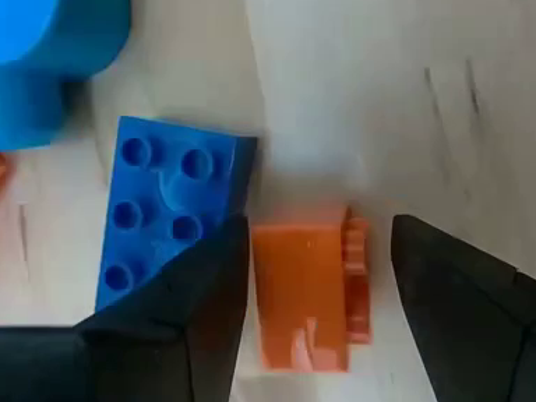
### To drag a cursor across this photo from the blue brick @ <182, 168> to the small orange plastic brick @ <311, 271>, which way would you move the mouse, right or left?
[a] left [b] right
[b]

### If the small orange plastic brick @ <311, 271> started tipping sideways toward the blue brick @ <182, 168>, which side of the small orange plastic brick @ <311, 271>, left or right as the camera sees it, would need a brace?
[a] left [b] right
[a]

